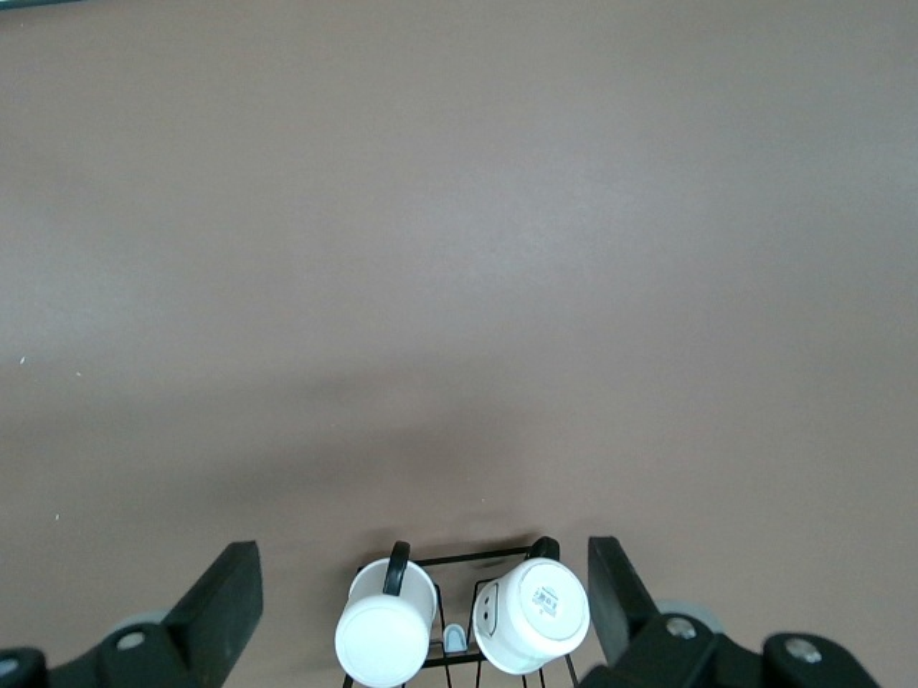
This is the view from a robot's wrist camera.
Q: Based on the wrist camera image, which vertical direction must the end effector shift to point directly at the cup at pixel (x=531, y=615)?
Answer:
Down
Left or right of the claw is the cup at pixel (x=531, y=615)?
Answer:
Right
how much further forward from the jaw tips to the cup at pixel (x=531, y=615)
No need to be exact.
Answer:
310 mm
